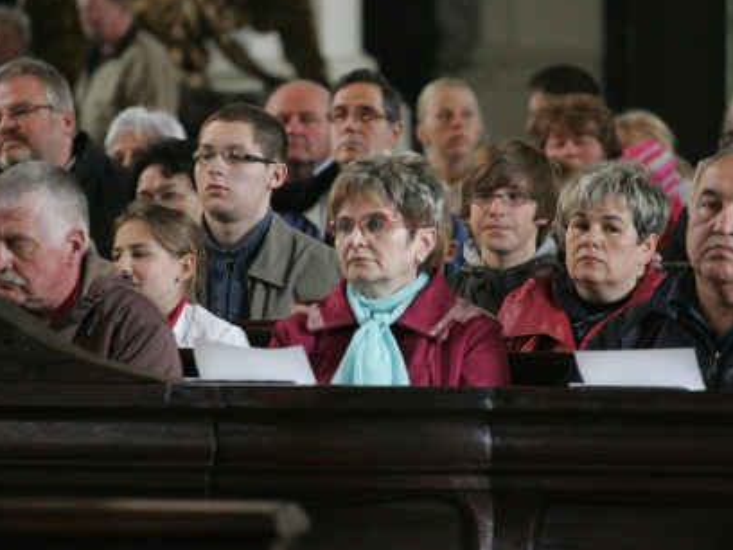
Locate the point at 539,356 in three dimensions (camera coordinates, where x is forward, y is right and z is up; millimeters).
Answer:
(8401, 358, -169)

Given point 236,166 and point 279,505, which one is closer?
point 279,505

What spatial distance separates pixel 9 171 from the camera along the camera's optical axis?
8.61 m

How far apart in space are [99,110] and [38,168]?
8084 millimetres

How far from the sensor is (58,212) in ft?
27.8

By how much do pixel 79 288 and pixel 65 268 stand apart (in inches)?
2.1

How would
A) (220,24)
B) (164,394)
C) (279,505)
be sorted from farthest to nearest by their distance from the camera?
(220,24) > (164,394) > (279,505)

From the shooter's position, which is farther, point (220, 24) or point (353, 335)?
point (220, 24)

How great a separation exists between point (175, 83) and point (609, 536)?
10253 millimetres

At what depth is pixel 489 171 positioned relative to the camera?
10.2 meters

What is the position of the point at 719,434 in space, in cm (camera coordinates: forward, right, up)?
(687, 60, -27)

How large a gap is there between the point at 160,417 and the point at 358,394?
337 mm

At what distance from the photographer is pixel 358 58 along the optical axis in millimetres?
20661

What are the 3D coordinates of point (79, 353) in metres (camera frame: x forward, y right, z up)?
(6.93, -0.49, -0.13)

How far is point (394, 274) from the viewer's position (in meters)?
8.41

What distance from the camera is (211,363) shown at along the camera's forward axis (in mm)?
7285

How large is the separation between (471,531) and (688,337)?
52.4 inches

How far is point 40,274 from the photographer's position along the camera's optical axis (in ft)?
27.5

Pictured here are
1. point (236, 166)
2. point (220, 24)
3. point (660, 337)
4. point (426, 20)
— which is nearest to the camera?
point (660, 337)

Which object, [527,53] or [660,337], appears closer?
[660,337]

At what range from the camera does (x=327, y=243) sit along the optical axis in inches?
462

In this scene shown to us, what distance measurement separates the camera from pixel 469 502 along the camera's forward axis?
6958 millimetres

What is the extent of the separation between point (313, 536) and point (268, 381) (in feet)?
0.98
